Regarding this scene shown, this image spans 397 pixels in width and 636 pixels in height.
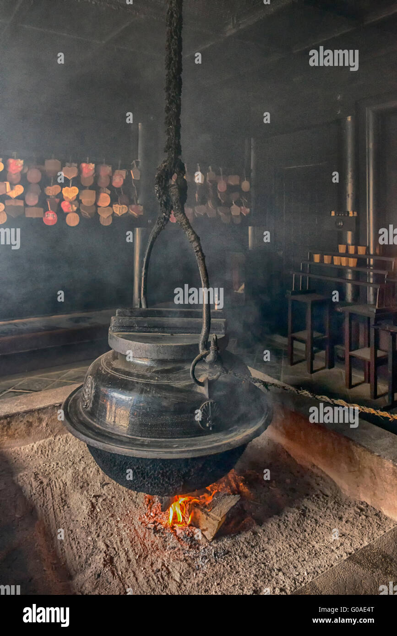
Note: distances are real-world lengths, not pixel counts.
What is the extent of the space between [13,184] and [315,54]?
5.09 metres

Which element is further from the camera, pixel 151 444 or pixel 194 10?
pixel 194 10

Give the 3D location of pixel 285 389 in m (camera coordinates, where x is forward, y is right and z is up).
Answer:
(3.01, 0.59, -0.49)

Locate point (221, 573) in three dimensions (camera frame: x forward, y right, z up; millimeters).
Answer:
(2512, 133, -1454)

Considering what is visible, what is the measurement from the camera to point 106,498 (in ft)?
10.2

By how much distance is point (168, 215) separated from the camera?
8.04 feet

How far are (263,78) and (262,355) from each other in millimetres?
5038

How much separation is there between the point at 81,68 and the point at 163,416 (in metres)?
7.07

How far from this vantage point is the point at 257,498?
122 inches

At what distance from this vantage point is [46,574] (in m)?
2.54

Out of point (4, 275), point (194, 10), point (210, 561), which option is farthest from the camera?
point (4, 275)

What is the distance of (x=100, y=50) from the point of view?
6707mm

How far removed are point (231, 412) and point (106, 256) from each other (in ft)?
20.3

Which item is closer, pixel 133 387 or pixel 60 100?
pixel 133 387

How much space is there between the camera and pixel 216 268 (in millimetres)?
8930

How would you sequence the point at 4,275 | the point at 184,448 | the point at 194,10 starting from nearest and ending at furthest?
the point at 184,448 < the point at 194,10 < the point at 4,275

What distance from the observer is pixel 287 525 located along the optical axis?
2875 mm

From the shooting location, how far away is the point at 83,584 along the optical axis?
2.47m

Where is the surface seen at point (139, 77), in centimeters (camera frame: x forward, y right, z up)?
(781, -104, 427)

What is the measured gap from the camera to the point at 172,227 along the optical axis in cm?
869

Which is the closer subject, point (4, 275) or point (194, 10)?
point (194, 10)

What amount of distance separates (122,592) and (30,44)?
7286mm
